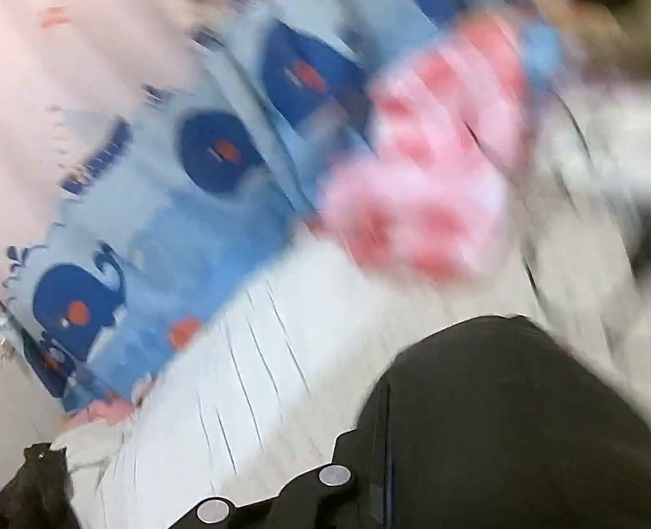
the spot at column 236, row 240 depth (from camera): 85.2 centimeters
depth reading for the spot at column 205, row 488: 48.0 centimeters
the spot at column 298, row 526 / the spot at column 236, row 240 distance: 82.3 centimeters
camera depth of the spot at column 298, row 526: 5.9 centimeters
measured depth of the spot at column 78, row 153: 73.8 centimeters
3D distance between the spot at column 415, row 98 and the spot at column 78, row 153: 72.8 centimeters
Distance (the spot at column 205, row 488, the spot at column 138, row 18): 93.7 centimeters
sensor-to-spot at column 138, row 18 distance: 68.4 centimeters
